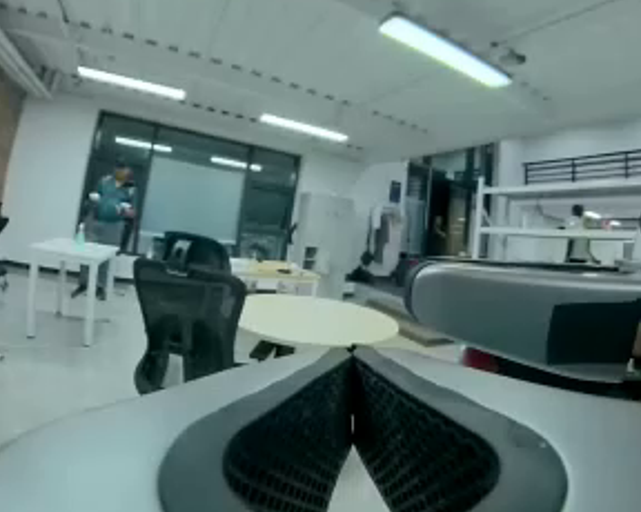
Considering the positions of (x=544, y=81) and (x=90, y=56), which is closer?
(x=544, y=81)

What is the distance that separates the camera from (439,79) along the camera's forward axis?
9.711ft

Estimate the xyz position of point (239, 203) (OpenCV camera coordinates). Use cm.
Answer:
(-138.8, -86.1, 562.8)

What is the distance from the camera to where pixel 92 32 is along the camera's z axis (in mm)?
2588

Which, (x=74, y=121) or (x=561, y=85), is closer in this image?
(x=561, y=85)

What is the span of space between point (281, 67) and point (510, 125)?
2.922 m

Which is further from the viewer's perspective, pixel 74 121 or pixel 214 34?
pixel 74 121

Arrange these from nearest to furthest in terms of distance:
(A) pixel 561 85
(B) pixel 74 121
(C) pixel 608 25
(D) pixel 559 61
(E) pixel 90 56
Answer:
(C) pixel 608 25, (D) pixel 559 61, (A) pixel 561 85, (E) pixel 90 56, (B) pixel 74 121

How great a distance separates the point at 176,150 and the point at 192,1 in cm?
318.7

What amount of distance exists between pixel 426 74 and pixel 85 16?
3462 millimetres

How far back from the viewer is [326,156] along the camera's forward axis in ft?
18.930

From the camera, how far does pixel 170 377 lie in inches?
54.18

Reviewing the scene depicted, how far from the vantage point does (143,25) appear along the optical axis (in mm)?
2527

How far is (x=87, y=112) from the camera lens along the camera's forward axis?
4258 mm

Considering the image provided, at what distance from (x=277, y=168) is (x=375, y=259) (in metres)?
2.559

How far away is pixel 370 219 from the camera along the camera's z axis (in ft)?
21.047

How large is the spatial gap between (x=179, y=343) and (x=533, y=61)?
130.61 inches

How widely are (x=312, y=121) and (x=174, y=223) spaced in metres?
2.778

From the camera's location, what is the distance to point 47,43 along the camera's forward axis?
2.835 metres

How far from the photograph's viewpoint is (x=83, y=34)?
2553 millimetres

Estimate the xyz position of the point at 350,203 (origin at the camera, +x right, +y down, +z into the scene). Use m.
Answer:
(0.542, -0.933, 6.011)

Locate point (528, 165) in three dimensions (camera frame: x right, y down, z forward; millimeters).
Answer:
(4415, -1758, 6218)

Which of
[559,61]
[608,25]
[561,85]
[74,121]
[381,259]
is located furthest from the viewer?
[381,259]
